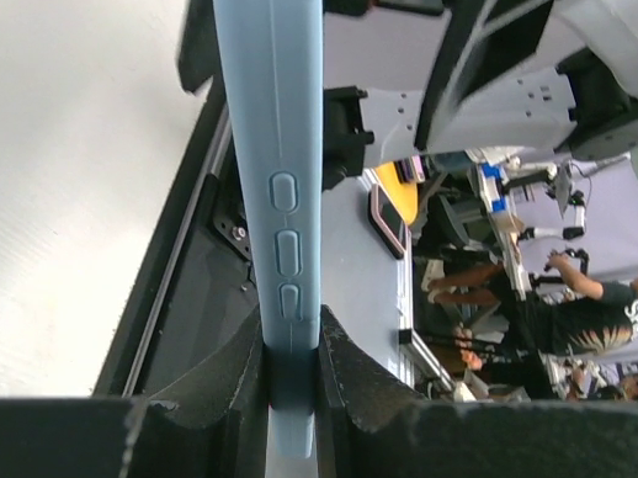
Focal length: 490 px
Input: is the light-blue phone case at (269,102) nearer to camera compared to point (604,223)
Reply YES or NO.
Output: YES.
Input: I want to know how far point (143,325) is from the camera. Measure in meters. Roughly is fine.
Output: The distance from the camera to point (143,325) is 0.37 meters.
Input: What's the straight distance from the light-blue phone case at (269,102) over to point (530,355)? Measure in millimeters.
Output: The distance separating the light-blue phone case at (269,102) and point (530,355) is roughly 3713 millimeters.
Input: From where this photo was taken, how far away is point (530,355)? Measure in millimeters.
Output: Along the camera's viewing axis, point (530,355) is 3375 millimeters out.
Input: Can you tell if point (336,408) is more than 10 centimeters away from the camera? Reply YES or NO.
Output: NO.
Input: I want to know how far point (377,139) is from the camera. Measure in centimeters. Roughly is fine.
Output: Along the camera's viewing axis, point (377,139) is 45 centimeters out.
